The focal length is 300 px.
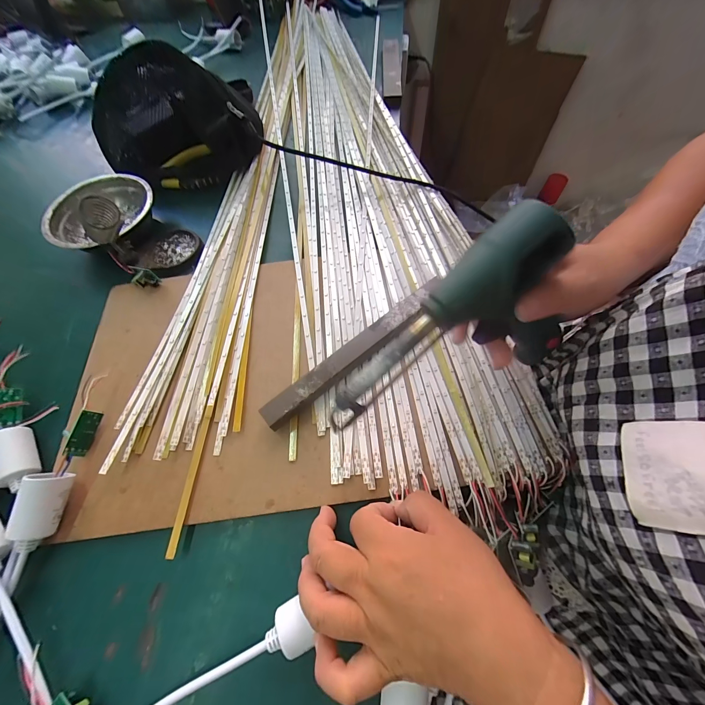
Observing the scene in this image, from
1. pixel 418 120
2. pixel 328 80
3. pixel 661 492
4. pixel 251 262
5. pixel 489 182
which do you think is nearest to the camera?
pixel 661 492

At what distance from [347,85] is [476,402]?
1.744 feet

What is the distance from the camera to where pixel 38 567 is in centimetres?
23.3

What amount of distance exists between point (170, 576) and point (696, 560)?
1.035ft

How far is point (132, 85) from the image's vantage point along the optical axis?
0.37 meters

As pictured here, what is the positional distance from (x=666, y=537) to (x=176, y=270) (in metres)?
0.46

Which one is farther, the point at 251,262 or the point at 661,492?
the point at 251,262

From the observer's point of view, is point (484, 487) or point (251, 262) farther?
point (251, 262)

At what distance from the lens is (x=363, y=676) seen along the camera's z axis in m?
0.17

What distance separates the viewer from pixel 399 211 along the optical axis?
1.259ft

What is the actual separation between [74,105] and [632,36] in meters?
1.13

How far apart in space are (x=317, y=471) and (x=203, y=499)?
0.308 ft

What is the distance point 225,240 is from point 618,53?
97.6 cm

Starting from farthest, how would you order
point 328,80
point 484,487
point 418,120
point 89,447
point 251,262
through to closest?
point 418,120 > point 328,80 > point 251,262 > point 89,447 > point 484,487

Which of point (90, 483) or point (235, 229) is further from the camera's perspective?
point (235, 229)

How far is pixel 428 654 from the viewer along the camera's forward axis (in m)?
0.16

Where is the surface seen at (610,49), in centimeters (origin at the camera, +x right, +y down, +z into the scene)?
(60.5, -71.0, 70.7)

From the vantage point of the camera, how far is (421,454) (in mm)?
256

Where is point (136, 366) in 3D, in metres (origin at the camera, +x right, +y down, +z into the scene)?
(-0.214, 0.014, 0.299)

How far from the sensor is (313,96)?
0.49 m

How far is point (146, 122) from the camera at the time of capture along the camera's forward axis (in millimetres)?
407

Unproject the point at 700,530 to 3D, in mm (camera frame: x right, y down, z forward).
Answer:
(161, 82, 139)

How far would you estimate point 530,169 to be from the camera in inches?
43.92
